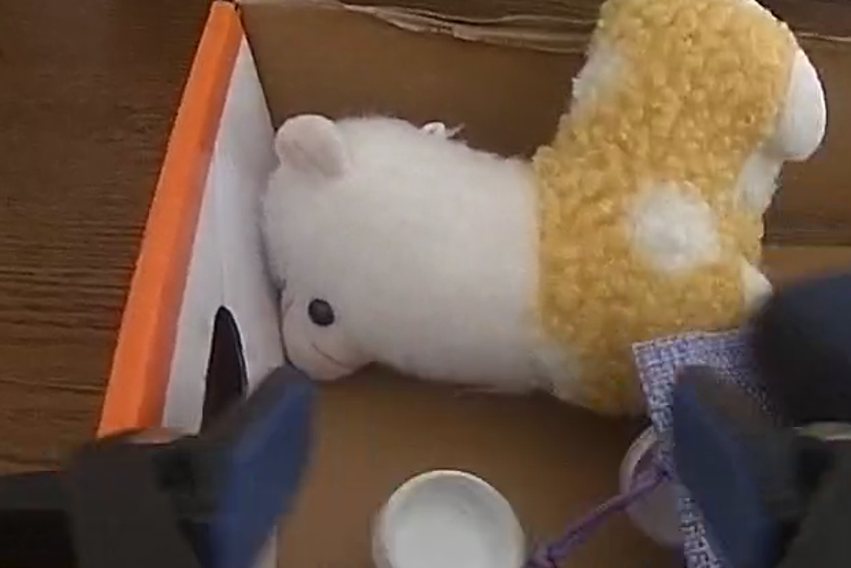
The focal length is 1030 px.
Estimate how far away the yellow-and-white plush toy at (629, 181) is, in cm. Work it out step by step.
Actual span ≈ 13.9 cm
Edges: (286, 354), (821, 86)
Span in pixels = √((821 - 286)² + (354 - 86)²) = 598 px
Depth = focal length × actual span / span in pixels = 1030 × 13.9 / 598 = 23.9 cm
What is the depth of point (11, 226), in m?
0.276
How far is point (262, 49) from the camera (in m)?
0.256
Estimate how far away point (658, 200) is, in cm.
21.6
